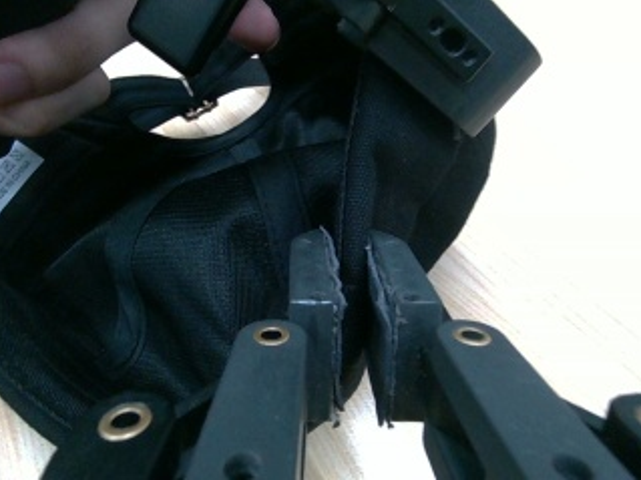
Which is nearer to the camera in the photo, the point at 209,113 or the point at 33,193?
the point at 33,193

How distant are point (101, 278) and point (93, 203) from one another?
5.1cm

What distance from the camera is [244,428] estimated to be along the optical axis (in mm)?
53

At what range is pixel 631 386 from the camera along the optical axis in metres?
0.151

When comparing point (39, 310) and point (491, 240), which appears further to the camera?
point (491, 240)

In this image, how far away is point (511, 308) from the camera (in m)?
0.172

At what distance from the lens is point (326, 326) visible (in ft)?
0.252

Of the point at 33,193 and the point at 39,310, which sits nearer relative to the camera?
the point at 39,310

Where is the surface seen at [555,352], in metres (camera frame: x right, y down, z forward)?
(0.085, 0.041, 0.159)

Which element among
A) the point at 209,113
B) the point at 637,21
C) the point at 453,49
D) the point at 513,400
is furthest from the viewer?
the point at 637,21

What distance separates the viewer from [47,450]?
0.128m

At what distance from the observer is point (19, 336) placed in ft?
0.515

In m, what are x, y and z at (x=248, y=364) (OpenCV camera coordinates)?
(-0.011, 0.018, 0.064)

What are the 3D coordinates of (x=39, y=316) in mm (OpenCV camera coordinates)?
(-111, 30, 167)

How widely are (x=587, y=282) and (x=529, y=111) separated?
123 millimetres

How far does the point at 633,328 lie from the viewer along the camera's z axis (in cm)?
16.5

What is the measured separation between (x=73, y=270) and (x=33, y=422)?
0.071 meters

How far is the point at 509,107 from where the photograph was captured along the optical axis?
26.3cm

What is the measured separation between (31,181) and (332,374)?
0.611 ft

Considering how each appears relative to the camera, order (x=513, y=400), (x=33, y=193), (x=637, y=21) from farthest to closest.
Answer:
1. (x=637, y=21)
2. (x=33, y=193)
3. (x=513, y=400)

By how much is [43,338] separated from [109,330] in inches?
0.92

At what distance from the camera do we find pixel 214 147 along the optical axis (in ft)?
0.727

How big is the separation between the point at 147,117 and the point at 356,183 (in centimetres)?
19.3
